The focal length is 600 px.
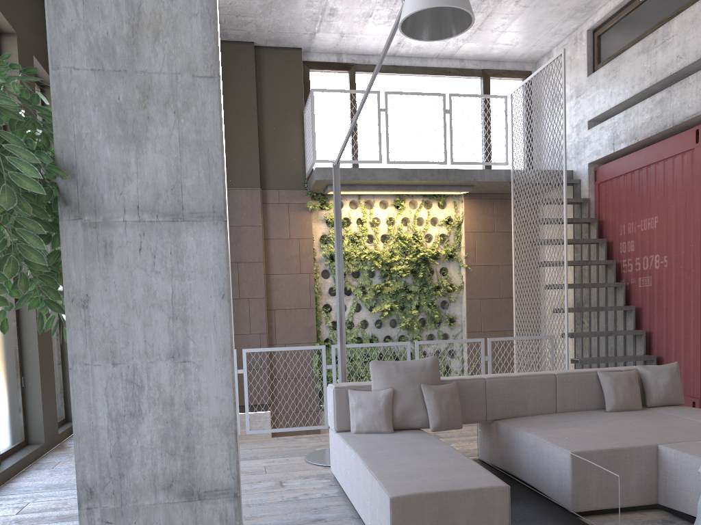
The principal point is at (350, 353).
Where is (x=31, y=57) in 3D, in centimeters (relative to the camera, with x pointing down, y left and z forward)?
(-316, 342, 642)

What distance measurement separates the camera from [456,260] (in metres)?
9.23

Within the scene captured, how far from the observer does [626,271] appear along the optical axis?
7.60 metres

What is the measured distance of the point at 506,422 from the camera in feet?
15.5

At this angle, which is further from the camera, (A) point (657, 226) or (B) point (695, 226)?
(A) point (657, 226)

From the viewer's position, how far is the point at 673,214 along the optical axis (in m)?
6.74

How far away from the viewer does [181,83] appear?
4.96 ft

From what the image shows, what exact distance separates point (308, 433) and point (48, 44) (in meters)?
7.60

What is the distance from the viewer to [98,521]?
1.54 m

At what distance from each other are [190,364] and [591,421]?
3.77 meters

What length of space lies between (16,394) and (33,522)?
8.00 ft

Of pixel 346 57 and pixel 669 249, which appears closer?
pixel 669 249

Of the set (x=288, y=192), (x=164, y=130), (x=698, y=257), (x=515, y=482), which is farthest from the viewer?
(x=288, y=192)

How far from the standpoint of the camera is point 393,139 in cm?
896

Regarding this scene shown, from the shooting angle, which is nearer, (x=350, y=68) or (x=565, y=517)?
(x=565, y=517)

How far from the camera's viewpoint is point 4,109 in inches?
57.3

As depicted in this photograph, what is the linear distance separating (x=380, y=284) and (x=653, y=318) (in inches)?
144

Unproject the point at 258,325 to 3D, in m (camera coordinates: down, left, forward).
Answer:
(-0.39, 1.30, 8.45)

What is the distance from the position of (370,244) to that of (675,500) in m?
6.06

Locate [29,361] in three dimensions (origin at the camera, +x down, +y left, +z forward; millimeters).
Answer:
(87, 3311, 6197)

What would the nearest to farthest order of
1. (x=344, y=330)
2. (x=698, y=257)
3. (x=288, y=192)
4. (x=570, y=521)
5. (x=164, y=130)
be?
1. (x=164, y=130)
2. (x=570, y=521)
3. (x=344, y=330)
4. (x=698, y=257)
5. (x=288, y=192)

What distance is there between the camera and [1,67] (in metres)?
1.56

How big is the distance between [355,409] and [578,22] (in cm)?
668
